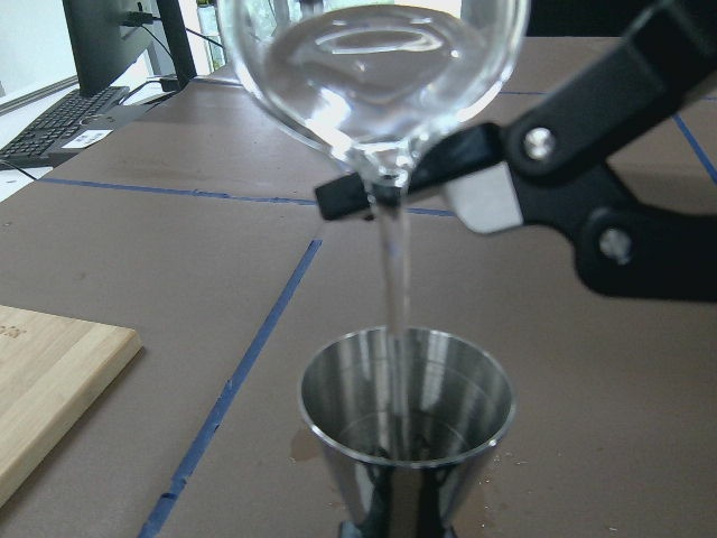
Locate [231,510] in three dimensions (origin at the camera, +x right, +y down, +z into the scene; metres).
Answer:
(-0.071, 0.132, 0.289)

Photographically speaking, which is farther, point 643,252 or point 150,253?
point 150,253

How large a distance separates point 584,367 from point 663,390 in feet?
0.162

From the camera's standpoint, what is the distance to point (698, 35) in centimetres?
7.9

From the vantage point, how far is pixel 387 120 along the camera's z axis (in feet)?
0.358

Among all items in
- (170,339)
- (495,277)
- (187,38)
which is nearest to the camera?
(170,339)

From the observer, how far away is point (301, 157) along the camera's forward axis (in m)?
0.677

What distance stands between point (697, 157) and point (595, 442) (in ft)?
1.524

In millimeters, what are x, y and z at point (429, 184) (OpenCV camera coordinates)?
(16, -19, 115)

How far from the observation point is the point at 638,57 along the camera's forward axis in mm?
85

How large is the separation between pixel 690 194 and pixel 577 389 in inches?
12.86

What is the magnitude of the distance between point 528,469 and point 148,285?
1.131 feet

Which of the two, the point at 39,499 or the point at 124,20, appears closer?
the point at 39,499

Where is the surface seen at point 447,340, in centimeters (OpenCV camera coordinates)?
(3.1, 2.4, 18.5)

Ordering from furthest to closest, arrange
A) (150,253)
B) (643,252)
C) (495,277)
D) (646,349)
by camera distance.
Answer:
1. (150,253)
2. (495,277)
3. (646,349)
4. (643,252)

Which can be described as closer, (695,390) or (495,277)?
(695,390)

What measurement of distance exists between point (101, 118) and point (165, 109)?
17.7cm

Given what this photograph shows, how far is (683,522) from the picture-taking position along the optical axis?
26.9 cm

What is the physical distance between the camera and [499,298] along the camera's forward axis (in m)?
0.425

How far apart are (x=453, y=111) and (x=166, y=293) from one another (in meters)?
0.396

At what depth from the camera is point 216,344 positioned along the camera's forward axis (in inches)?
15.67

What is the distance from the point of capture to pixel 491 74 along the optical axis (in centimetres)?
10.9

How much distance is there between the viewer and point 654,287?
0.094 metres
